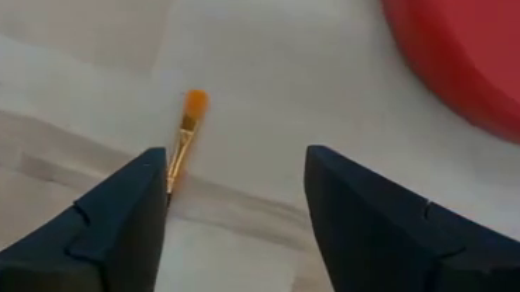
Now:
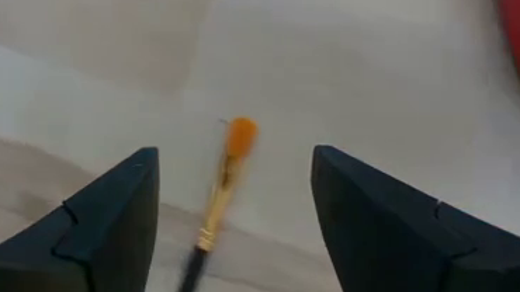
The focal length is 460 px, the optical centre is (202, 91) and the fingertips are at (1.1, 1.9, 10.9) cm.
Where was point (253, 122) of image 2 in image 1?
[205, 94]
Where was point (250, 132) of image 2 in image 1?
[203, 102]
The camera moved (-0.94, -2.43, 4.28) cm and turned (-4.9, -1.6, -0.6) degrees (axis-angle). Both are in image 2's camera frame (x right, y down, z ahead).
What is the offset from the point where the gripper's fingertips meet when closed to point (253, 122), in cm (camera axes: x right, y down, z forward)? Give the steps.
Match in image 1: (205, 94)
Lens distortion: small
With the camera's turn undone = (205, 94) rotated by (4.9, 1.6, 0.6) degrees = (218, 55)
Shift in y = 55 - 122 = -67 px
Pixels from centre = 55 - 91 = -36 px
Depth = (focal length · move down - pixels from centre · move ahead) / shift = (460 · (-2.43) - (-36) · 4.28) / (-67) = (-1117.8 - (-154.08)) / (-67) = -963.72 / (-67) = 14.4 cm
Right of the camera = (x - centre x) · depth / focal length = (253 - 202) · 14.4 / 460 = 1.6 cm
Down from the camera = (y - centre y) · depth / focal length = (122 - 91) · 14.4 / 460 = 1.0 cm
From the fingertips = (right, down, depth) - fingertips = (1.6, 1.0, 14.4) - (1.1, 1.9, 10.9) = (0.5, -0.9, 3.5) cm
Would closing now pinch that exact spot? no
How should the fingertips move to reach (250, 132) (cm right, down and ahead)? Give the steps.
Match in image 1: (203, 102)
Lens distortion: small
With the camera's turn undone = (203, 102) rotated by (4.9, 1.6, 0.6) degrees = (216, 63)
Shift in y = 63 - 132 = -69 px
Pixels from centre = 63 - 91 = -28 px
Depth = (focal length · move down - pixels from centre · move ahead) / shift = (460 · (-2.43) - (-28) · 4.28) / (-69) = (-1117.8 - (-119.84)) / (-69) = -997.96 / (-69) = 14.5 cm
Right of the camera = (x - centre x) · depth / focal length = (250 - 202) · 14.5 / 460 = 1.5 cm
Down from the camera = (y - centre y) · depth / focal length = (132 - 91) · 14.5 / 460 = 1.3 cm
From the fingertips = (right, down, depth) - fingertips = (1.5, 1.3, 14.5) - (1.1, 1.9, 10.9) = (0.4, -0.6, 3.6) cm
Would closing now pinch that exact spot? no
